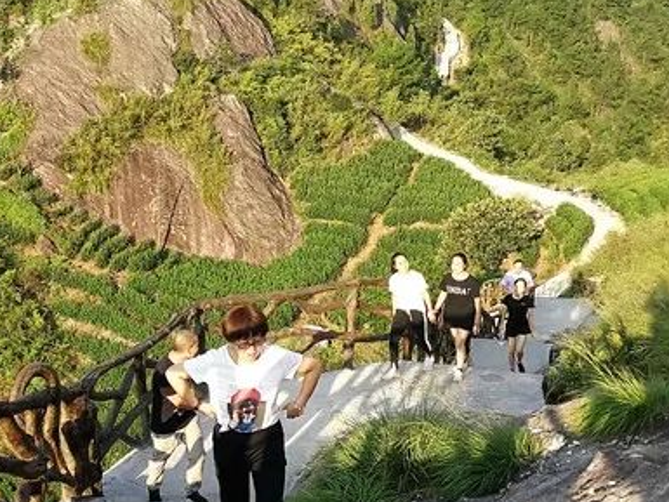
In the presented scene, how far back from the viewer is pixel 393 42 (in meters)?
41.1

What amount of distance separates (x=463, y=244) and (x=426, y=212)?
4.85 metres

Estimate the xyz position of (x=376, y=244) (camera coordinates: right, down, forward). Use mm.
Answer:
(1292, -193, 26186)

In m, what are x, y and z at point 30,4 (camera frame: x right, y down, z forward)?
(-11.26, -9.12, 28.50)

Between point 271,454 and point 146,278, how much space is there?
19.9 m

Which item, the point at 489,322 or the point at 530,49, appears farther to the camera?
the point at 530,49

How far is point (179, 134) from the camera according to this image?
2604 centimetres

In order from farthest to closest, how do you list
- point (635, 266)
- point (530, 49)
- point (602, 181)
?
point (530, 49) > point (602, 181) > point (635, 266)

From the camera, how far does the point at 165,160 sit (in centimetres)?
2560

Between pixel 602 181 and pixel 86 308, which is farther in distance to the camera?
pixel 602 181

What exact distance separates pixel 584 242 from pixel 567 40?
143 ft

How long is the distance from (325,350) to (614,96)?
52.0m

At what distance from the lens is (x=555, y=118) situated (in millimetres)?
56309

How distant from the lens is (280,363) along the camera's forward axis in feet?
12.3

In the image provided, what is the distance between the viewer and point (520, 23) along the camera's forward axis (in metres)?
64.0

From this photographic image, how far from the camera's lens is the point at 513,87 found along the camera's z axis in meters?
56.0

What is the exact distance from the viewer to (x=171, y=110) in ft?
86.4

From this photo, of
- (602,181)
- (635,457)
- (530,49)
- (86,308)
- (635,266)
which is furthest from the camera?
(530,49)

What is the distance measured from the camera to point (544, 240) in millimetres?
24909

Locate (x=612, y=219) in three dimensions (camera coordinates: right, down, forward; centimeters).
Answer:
(858, -91, 2612)

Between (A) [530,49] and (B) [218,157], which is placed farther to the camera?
(A) [530,49]

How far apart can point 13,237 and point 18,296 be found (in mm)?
2380

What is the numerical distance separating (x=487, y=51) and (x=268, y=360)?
59.6 meters
